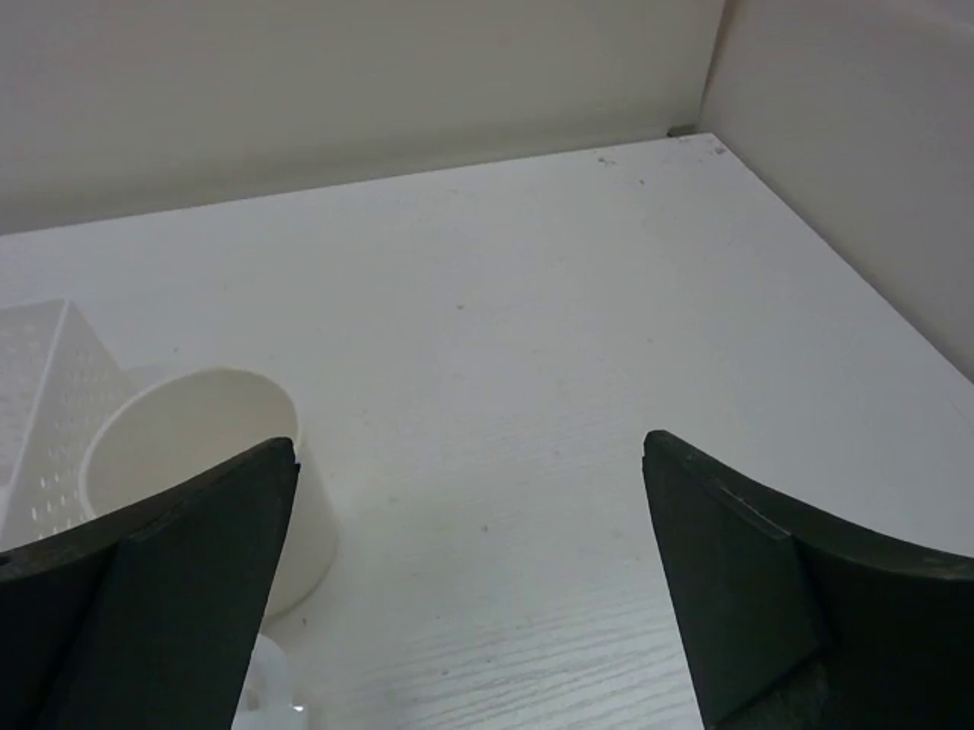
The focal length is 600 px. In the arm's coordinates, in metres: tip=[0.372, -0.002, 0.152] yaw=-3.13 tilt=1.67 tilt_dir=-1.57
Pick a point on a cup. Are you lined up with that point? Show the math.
Cup: pixel (201, 417)
Where the gripper would land if lowered vertically: (492, 646)
Offset right in the picture ≈ -0.109 m
Offset up in the picture ≈ 0.062 m
Picture right, in the arm's axes = (cos(yaw), sin(yaw)) = (cos(-3.13), sin(-3.13)) = (-1.000, -0.012)
Picture up, in the arm's axes = (-sin(yaw), cos(yaw)) = (0.012, -1.000)
Move = offset right × picture right + offset up × picture up = -0.109 × (-1.000, -0.012) + 0.062 × (0.012, -1.000) = (0.110, -0.061) m
Goal = tip + move = (0.372, -0.002) + (0.110, -0.061) = (0.482, -0.063) m
Length of the move = √(0.110² + (-0.061)²) = 0.126 m
Lined up (within 0.02 m)? 0.126 ≥ 0.02, so no
